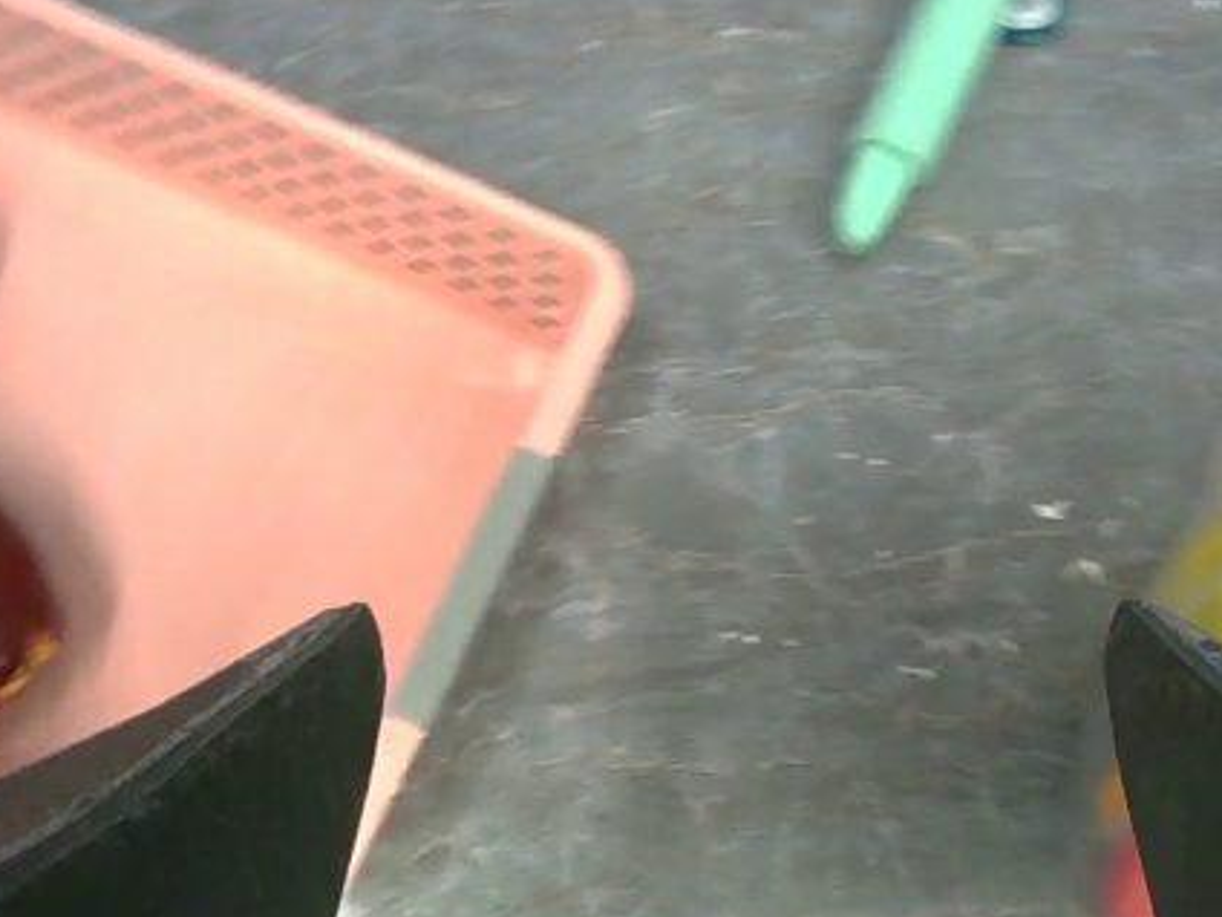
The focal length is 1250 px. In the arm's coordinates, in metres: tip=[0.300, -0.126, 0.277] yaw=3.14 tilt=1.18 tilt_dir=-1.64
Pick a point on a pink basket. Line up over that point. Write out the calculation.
Pink basket: pixel (252, 373)
Going straight down, the gripper lands at: (620, 780)
Offset right in the picture: about -0.124 m
Offset up in the picture: about 0.130 m
Picture right, in the arm's axes = (cos(yaw), sin(yaw)) = (cos(3.14), sin(3.14)) = (-1.000, 0.002)
Picture up, in the arm's axes = (-sin(yaw), cos(yaw)) = (-0.002, -1.000)
Move = offset right * picture right + offset up * picture up = -0.124 * (-1.000, 0.002) + 0.130 * (-0.002, -1.000) = (0.124, -0.130) m
New position = tip + move = (0.300, -0.126) + (0.124, -0.130) = (0.424, -0.256) m
Distance to move = sqrt(0.124^2 + (-0.130)^2) = 0.180 m
Already lined up (within 0.02 m)? 0.180 >= 0.02, so no
